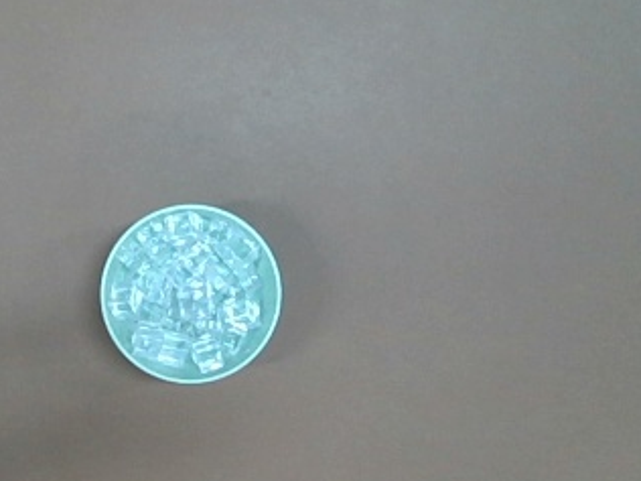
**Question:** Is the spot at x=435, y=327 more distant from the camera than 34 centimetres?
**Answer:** yes

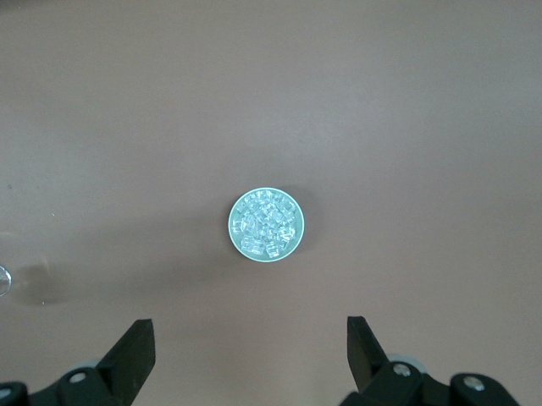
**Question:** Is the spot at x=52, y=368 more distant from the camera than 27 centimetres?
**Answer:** yes

